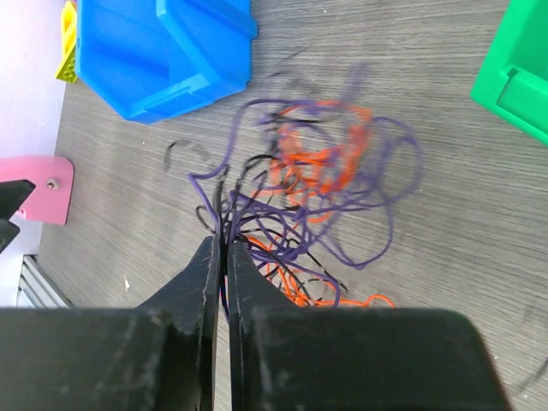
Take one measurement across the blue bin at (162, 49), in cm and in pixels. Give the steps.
Physical span ≈ 17.4 cm
Opposite edges: (76, 62), (250, 62)
Apparent span = 250 − 76 = 174 px
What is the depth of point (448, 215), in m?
0.235
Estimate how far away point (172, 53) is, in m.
0.438
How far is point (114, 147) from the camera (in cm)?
53.4
